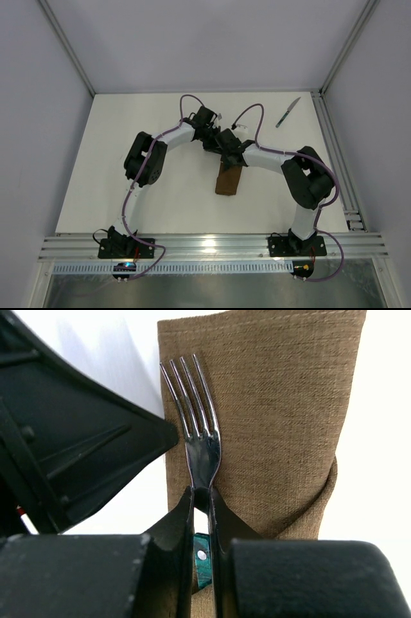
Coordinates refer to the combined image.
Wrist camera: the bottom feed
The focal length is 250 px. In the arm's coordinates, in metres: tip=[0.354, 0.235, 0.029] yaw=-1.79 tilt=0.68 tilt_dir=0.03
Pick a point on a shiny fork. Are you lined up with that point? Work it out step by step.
Shiny fork: pixel (202, 448)
Going straight down, the gripper lands at: (201, 493)
Error right in the image ≈ 0.000 m
Error up in the image ≈ 0.028 m
Image right, in the arm's axes = (cos(yaw), sin(yaw)) = (cos(-1.79), sin(-1.79)) = (-0.217, -0.976)
Image up, in the arm's axes = (-sin(yaw), cos(yaw)) = (0.976, -0.217)
Move = error right * image right + error up * image up = 0.000 * (-0.217, -0.976) + 0.028 * (0.976, -0.217) = (0.027, -0.006) m
New position = tip + move = (0.354, 0.235) + (0.027, -0.006) = (0.381, 0.229) m
Distance to move = sqrt(0.027^2 + (-0.006)^2) = 0.028 m
Lined up (within 0.02 m)? 0.028 >= 0.02, so no
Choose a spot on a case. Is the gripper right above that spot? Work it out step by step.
Case: pixel (282, 406)
Going straight down, the gripper lands at: (201, 493)
Error right in the image ≈ 0.043 m
Error up in the image ≈ 0.052 m
Image right, in the arm's axes = (cos(yaw), sin(yaw)) = (cos(-1.79), sin(-1.79)) = (-0.217, -0.976)
Image up, in the arm's axes = (-sin(yaw), cos(yaw)) = (0.976, -0.217)
Move = error right * image right + error up * image up = 0.043 * (-0.217, -0.976) + 0.052 * (0.976, -0.217) = (0.041, -0.053) m
New position = tip + move = (0.354, 0.235) + (0.041, -0.053) = (0.395, 0.182) m
Distance to move = sqrt(0.041^2 + (-0.053)^2) = 0.067 m
Lined up (within 0.02 m)? 0.067 >= 0.02, so no
